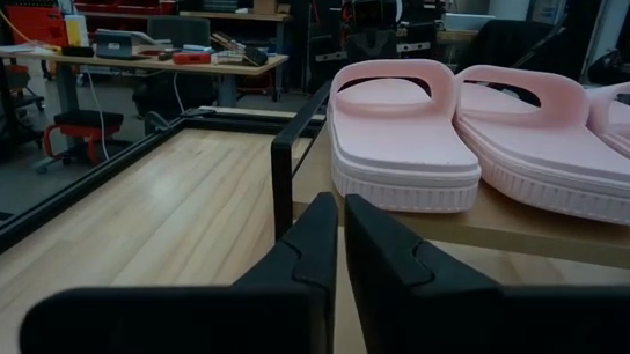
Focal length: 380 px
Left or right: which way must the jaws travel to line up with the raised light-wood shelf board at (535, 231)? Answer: Right, that's it.
